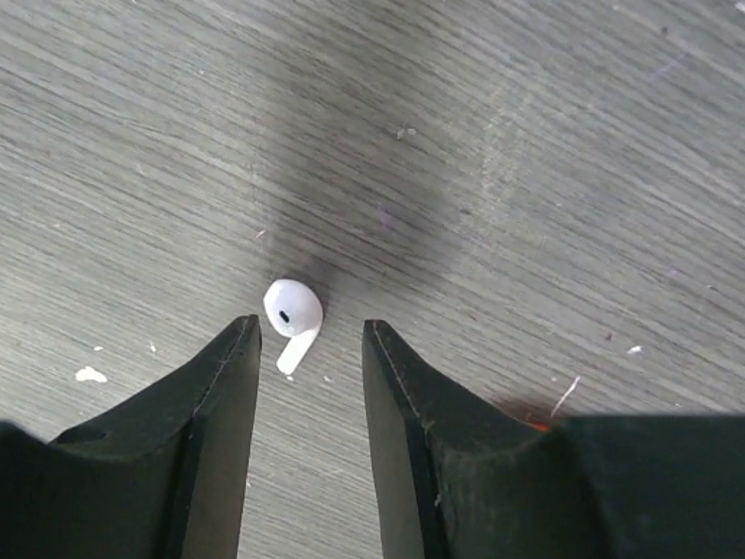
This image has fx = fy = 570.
The range from the camera to the white earbud is 0.158 m.
